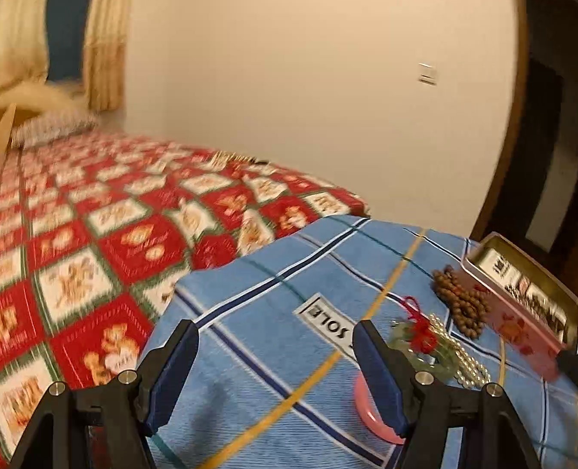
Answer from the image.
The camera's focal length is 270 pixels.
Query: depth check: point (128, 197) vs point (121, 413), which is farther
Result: Point (128, 197).
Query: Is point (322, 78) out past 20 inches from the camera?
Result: Yes.
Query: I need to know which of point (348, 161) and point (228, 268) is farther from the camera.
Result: Point (348, 161).
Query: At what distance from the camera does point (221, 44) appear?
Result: About 54.3 inches.
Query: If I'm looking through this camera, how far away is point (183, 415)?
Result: About 4.5 inches.
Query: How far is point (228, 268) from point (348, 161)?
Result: About 49.8 inches.
